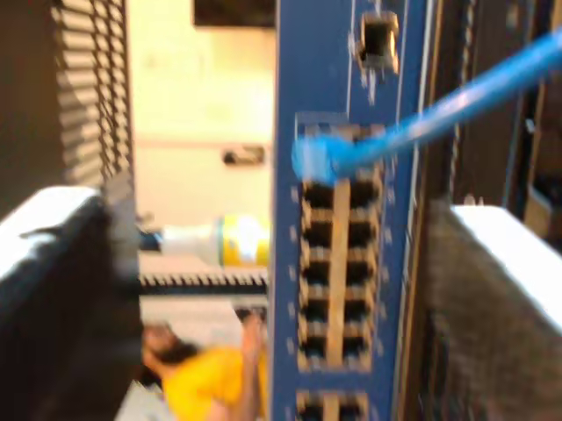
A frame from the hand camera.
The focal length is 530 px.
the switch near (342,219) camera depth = 18 cm
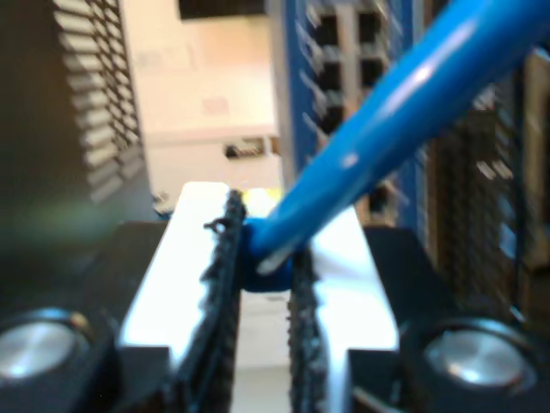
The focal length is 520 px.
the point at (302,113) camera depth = 19 cm
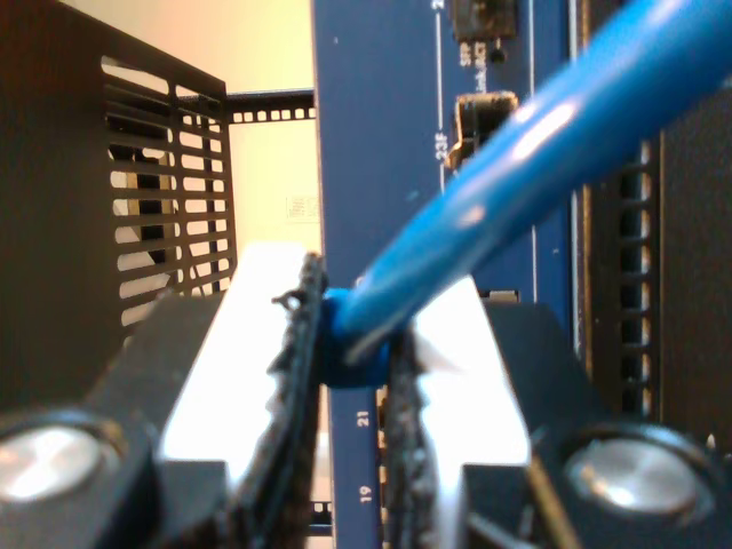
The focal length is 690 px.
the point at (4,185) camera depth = 30 cm
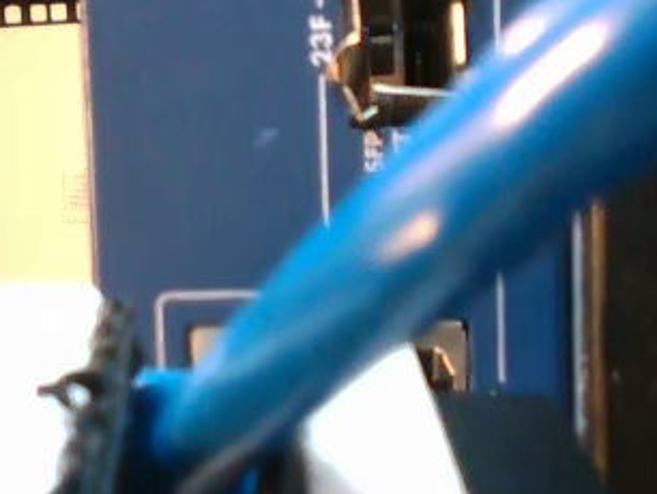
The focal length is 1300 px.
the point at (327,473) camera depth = 8 cm
